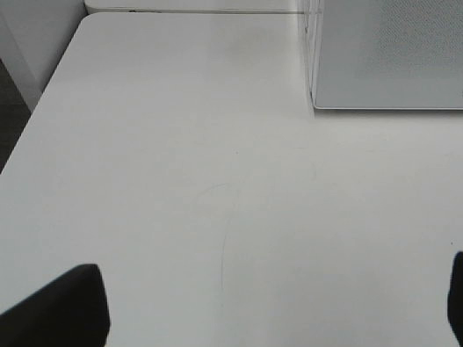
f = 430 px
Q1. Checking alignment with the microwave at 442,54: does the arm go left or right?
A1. Right.

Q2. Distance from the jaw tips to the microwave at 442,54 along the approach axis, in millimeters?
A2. About 402 mm.

